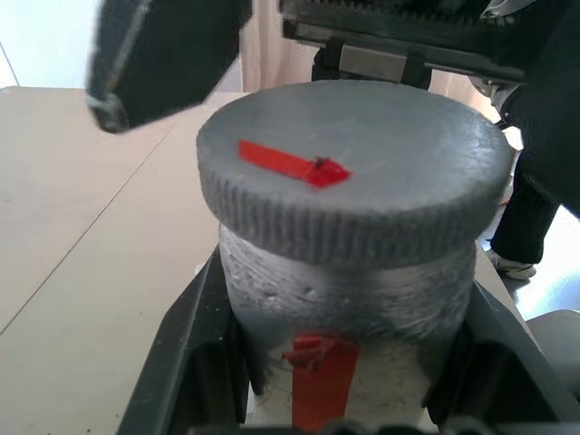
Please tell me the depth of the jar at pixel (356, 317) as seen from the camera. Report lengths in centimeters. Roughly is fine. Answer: Close to 5 cm.
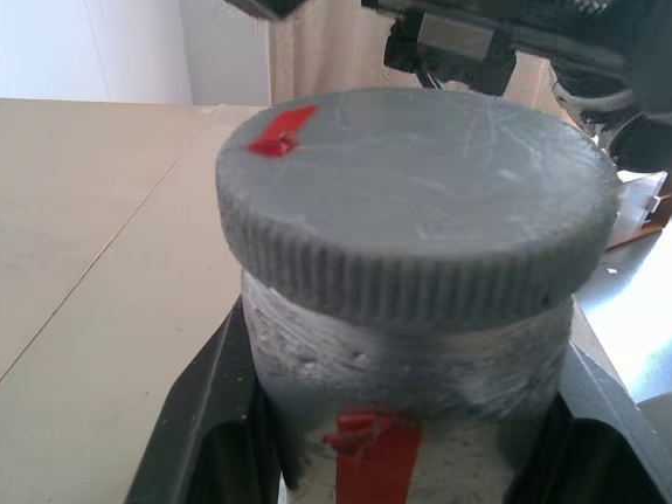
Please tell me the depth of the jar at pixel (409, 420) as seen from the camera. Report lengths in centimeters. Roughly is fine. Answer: Close to 6 cm.
